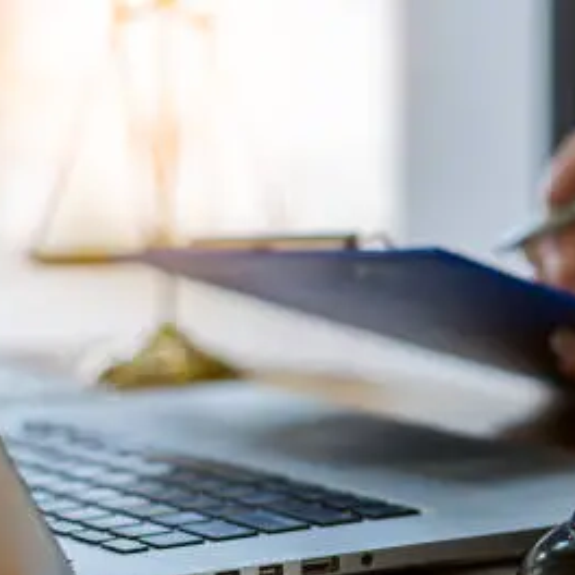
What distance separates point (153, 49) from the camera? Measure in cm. 145.0
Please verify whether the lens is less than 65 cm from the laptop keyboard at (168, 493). Nope.
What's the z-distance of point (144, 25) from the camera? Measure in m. 1.455
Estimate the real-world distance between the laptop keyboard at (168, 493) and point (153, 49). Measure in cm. 63.0
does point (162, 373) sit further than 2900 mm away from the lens Nope.
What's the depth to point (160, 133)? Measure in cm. 142.1
